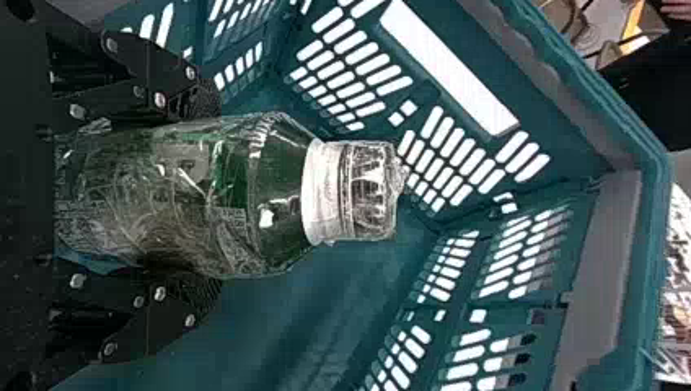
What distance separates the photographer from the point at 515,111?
0.28 metres

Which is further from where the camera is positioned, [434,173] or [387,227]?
[434,173]

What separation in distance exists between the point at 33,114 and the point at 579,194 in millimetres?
323

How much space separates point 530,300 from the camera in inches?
9.66

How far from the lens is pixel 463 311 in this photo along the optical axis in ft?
0.97

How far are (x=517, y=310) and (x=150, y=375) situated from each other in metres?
0.29

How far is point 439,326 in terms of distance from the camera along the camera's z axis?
306 millimetres

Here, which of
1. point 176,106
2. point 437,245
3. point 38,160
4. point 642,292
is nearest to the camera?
point 38,160

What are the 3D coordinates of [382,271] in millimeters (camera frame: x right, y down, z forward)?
(36, 88, 403)

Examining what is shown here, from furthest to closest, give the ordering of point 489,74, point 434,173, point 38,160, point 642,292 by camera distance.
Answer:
point 434,173, point 489,74, point 642,292, point 38,160

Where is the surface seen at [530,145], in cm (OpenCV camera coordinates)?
(14.9, -4.0, 29.2)

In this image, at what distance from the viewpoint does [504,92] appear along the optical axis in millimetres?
271

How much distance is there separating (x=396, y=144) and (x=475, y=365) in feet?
0.72

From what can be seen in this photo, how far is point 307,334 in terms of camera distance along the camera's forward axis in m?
0.35

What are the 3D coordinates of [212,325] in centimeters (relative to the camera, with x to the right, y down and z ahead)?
(-12.4, 11.8, 31.6)

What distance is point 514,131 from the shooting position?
29.1 centimetres

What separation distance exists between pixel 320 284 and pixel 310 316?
0.03 m

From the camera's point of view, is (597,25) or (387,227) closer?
(387,227)

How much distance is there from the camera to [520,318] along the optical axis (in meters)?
0.25

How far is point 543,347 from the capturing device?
0.21 metres

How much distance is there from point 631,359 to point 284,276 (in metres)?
0.28

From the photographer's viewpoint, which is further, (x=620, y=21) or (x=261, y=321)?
(x=620, y=21)

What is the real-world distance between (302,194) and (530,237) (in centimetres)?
23.4
